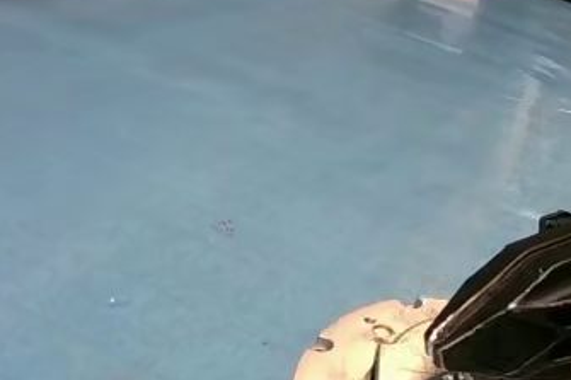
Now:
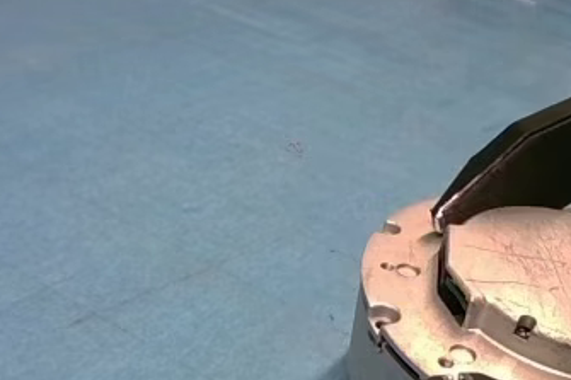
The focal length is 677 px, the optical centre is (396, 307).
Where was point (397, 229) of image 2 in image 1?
[330, 344]
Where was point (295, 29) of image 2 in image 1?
[224, 90]
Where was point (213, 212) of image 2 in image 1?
[140, 305]
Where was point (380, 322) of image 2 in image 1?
out of view
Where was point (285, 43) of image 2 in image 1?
[213, 106]
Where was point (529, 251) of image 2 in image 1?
moved
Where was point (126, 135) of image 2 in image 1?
[48, 220]
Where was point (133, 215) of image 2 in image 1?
[55, 314]
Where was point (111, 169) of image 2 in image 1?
[31, 261]
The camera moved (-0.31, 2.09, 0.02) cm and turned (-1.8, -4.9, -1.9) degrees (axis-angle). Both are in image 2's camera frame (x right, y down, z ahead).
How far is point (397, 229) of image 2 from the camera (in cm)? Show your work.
Same point in image 1: (330, 344)
Lens distortion: small
Without the rotation = (330, 344) rotated by (1.8, 4.9, 1.9) degrees = (387, 321)
Shift in y = 321 - 229 = 92 px
Pixels from centre = 321 - 307 = 14 px
Depth = (focal length · move down - pixels from centre · move ahead) / shift = (677 · 2.09 - 14 · 0.02) / 92 = (1414.93 - 0.28) / 92 = 1414.65 / 92 = 15.4 cm
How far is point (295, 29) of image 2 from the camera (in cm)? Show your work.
Same point in image 1: (224, 90)
Lens distortion: small
Without the rotation = (224, 90) rotated by (1.8, 4.9, 1.9) degrees = (291, 66)
Shift in y = 66 - 29 = 37 px
Pixels from centre = 66 - 307 = -241 px
Depth = (focal length · move down - pixels from centre · move ahead) / shift = (677 · 2.09 - (-241) · 0.02) / 37 = (1414.93 - (-4.82)) / 37 = 1419.75 / 37 = 38.4 cm
